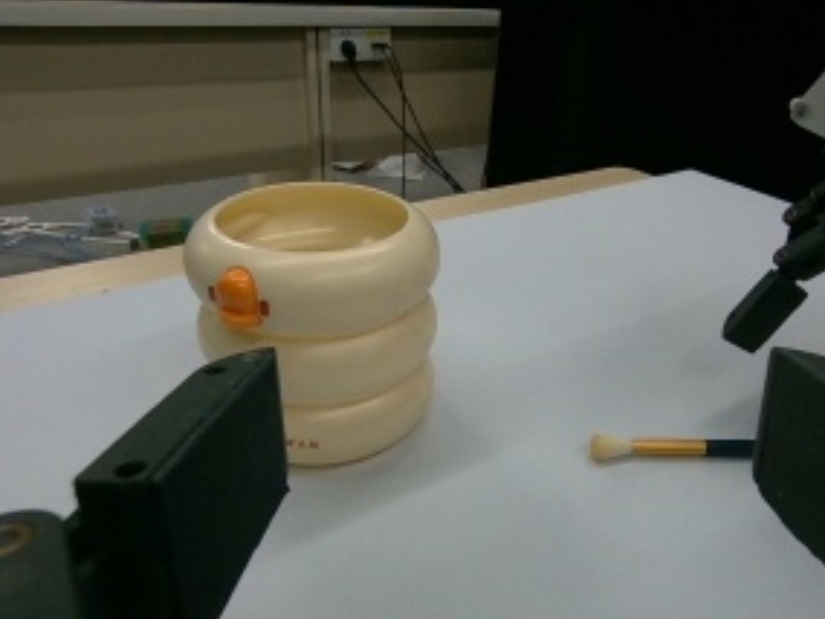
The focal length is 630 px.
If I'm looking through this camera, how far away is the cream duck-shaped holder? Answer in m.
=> 0.22 m
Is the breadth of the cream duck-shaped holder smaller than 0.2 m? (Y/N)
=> Y
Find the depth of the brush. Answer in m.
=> 0.29 m
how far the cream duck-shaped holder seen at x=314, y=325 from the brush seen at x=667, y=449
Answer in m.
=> 0.17 m
